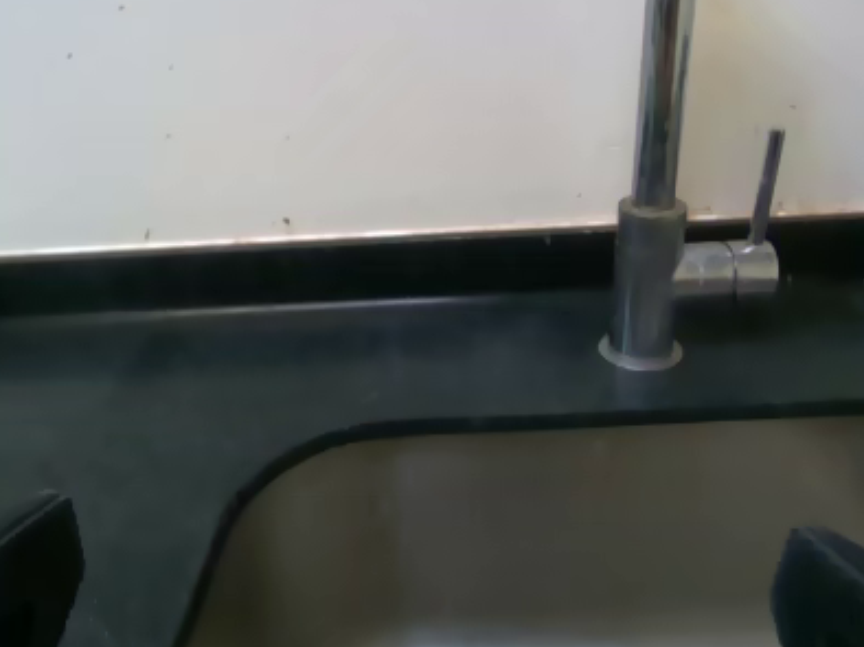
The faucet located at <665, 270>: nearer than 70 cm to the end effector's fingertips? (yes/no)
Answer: Yes.
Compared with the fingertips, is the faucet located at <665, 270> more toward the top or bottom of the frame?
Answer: Top.
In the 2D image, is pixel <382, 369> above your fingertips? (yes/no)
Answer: Yes.
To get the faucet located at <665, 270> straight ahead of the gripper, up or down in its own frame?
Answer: Down.
